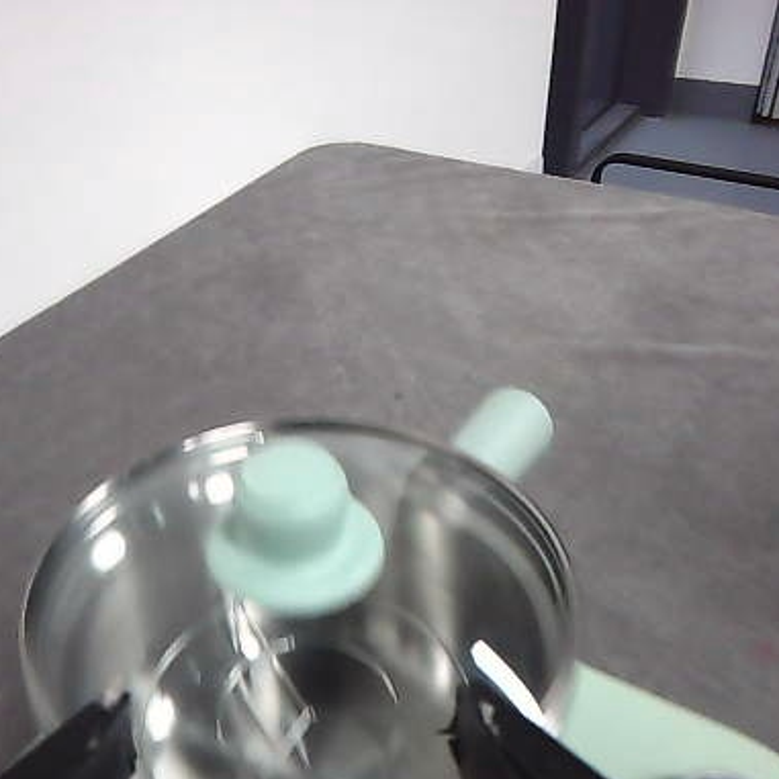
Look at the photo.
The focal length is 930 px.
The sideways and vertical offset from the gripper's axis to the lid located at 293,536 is 2 mm left and 25 mm down.
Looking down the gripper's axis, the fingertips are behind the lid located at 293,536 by 117 mm.
